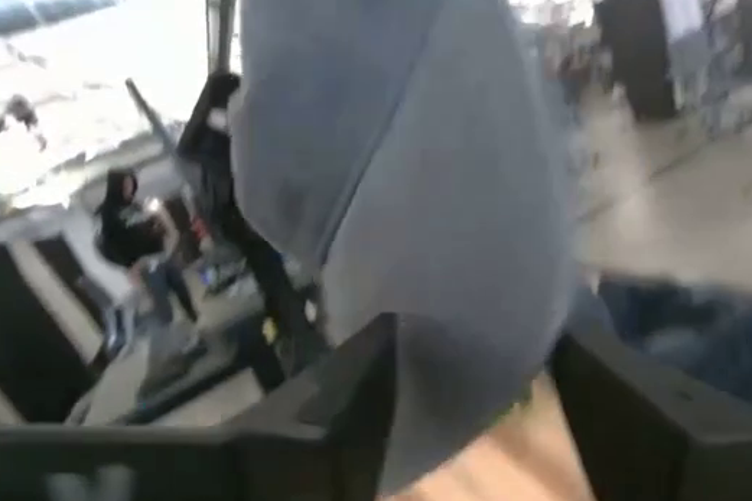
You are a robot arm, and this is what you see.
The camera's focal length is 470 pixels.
Need the left-right offset of the grey cloth at (429, 234) wrt the fingertips. Report lengths in centimeters.
1.2cm left
In the wrist cam, what up/down offset separates the end effector's pointing axis from the grey cloth at (429, 234)? Report lengths in centimeters.
2.2cm up
Looking at this photo, what's the depth of the grey cloth at (429, 234)? Report lengths in centimeters.
10.4cm
